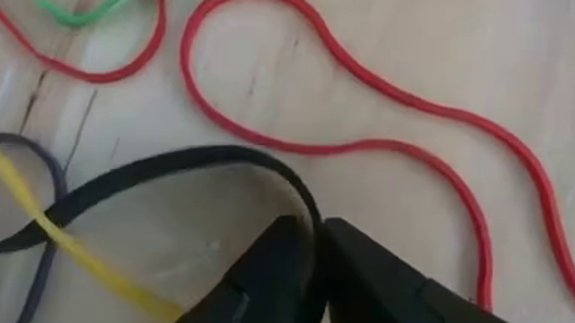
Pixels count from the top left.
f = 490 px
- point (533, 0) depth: 125 mm.
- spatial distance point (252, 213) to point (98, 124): 40 mm.
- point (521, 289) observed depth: 115 mm.
